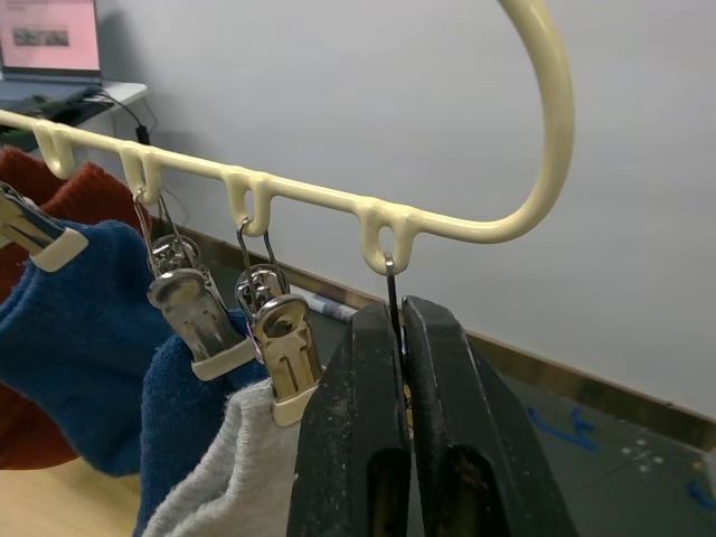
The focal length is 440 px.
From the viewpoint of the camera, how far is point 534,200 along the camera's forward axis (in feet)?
0.31

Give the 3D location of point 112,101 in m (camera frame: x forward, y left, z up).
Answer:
(0.962, 0.548, 0.370)

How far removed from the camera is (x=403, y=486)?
0.200ft

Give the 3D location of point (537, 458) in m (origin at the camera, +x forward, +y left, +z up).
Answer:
(0.061, -0.025, -0.027)

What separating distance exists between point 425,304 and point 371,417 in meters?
0.03

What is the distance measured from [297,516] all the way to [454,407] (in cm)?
2.6

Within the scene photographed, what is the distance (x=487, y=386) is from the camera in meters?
0.07

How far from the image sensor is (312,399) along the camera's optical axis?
0.227ft

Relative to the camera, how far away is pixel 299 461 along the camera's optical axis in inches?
2.38

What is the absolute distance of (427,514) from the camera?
65mm

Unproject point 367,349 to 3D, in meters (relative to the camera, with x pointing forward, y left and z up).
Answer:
(0.076, -0.001, -0.014)

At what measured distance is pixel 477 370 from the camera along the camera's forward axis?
0.07 meters

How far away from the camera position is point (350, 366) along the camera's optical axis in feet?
0.24

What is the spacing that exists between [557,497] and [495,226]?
0.06 m

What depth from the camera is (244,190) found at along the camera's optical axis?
12.5 centimetres
